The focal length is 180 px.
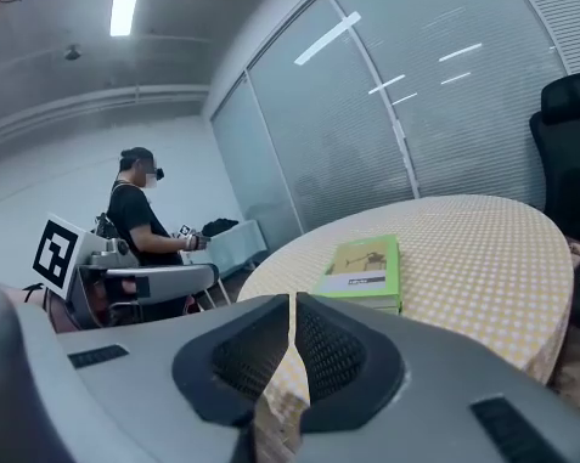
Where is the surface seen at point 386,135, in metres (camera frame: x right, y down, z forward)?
(0.592, -0.575, 0.952)

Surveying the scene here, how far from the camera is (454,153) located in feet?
2.402

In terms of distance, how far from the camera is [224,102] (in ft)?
6.109

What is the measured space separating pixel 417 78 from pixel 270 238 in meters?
2.103

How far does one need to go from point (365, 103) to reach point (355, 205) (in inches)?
28.23

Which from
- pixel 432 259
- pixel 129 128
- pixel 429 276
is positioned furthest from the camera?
pixel 129 128

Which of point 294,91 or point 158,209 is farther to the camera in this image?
point 158,209

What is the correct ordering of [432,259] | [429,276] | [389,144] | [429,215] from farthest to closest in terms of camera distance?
[389,144]
[429,215]
[432,259]
[429,276]

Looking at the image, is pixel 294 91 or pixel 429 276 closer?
pixel 429 276

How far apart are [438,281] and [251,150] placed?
1.991 meters

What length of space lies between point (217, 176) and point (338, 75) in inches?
79.60

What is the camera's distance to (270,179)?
6.085ft

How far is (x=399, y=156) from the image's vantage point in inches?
37.62

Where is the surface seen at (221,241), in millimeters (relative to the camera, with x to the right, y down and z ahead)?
(-780, 122, 2067)

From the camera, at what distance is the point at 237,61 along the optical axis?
1.437 metres

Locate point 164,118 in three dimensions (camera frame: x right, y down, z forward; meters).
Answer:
(-1.765, -1.510, 1.981)

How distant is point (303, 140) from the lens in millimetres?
1380

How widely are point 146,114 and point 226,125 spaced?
3.967 feet

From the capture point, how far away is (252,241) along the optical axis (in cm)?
232.3

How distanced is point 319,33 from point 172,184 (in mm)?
2316

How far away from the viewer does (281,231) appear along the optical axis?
209.2 cm

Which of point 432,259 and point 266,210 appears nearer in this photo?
point 432,259

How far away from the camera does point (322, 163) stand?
1.355 metres
